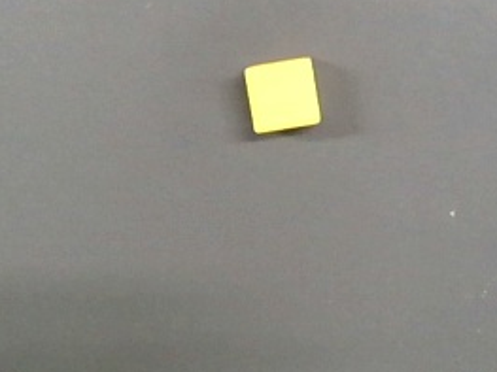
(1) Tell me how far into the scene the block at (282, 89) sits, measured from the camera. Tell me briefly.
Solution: Roughly 54.4 centimetres from the viewpoint.
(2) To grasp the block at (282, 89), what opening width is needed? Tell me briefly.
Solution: 4.9 centimetres wide.
